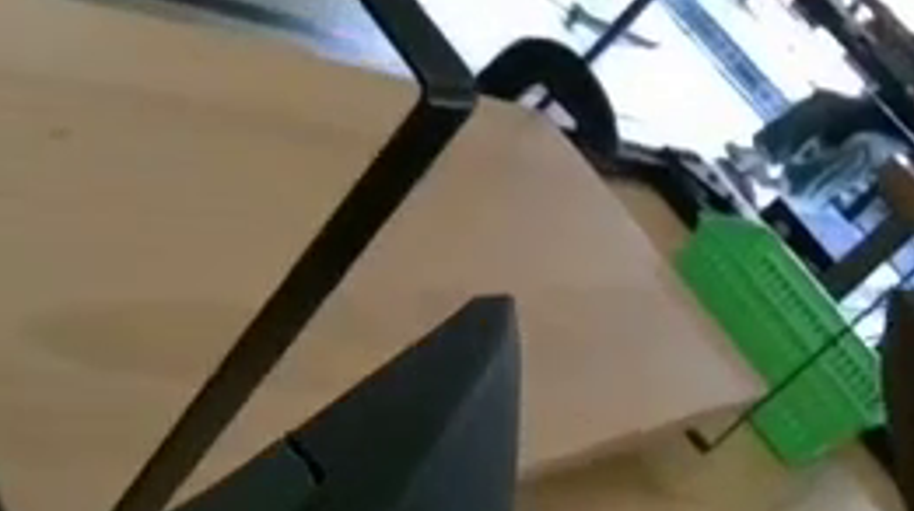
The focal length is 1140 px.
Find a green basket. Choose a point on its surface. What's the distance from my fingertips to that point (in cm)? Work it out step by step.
Where the fingertips would meet: at (701, 346), depth: about 11.0 cm
Green basket: at (744, 274), depth: about 64.8 cm
Ahead = object depth - fingertip depth = 64.8 - 11.0 = 53.8 cm
Right of the fingertips: about 7.4 cm
Down from the fingertips: about 5.3 cm
Total distance = sqrt(ahead^2 + right^2 + down^2) = sqrt(53.8^2 + 7.4^2 + 5.3^2) = 54.6 cm
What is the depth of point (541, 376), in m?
0.405
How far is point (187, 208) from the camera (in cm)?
31.4
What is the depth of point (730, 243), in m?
0.657
